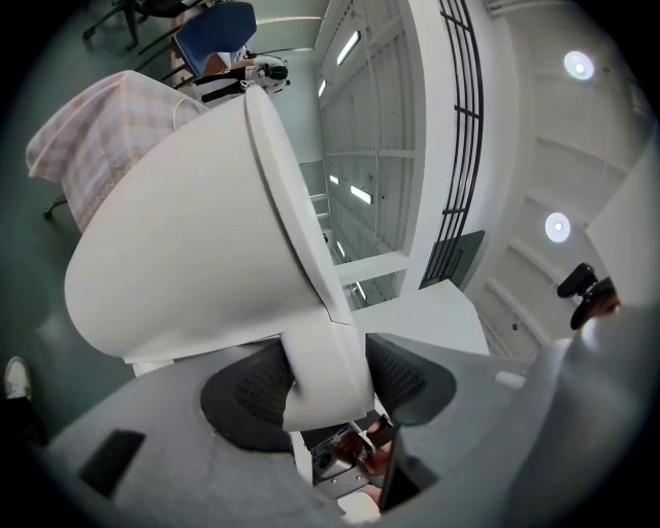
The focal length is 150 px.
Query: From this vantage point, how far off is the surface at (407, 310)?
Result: 2.6 m.
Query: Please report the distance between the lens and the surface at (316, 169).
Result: 6.1 m.
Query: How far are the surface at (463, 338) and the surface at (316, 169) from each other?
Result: 7.2 m.
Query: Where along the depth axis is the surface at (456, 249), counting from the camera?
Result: 2.8 m.
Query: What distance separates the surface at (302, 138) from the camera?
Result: 5.2 m.
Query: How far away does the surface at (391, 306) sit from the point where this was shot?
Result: 2.8 m.
